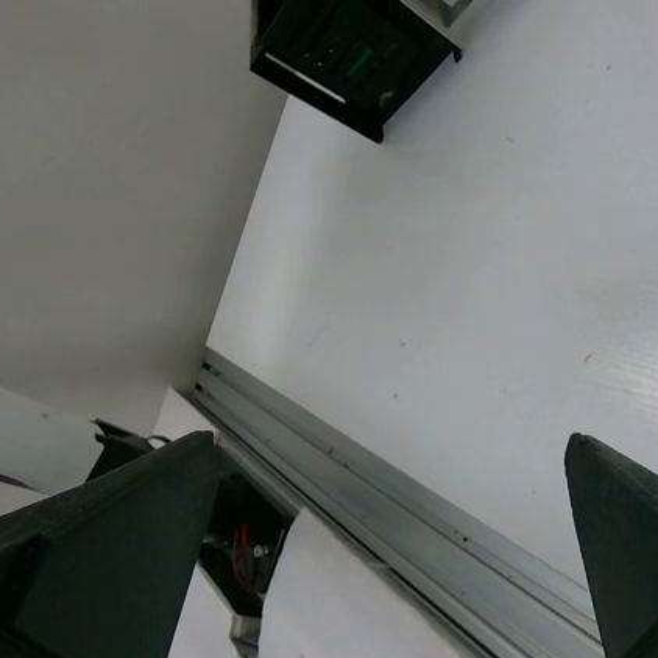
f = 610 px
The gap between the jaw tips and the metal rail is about 11 inches.
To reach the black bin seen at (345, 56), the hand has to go left.
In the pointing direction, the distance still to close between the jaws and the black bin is 16 inches.
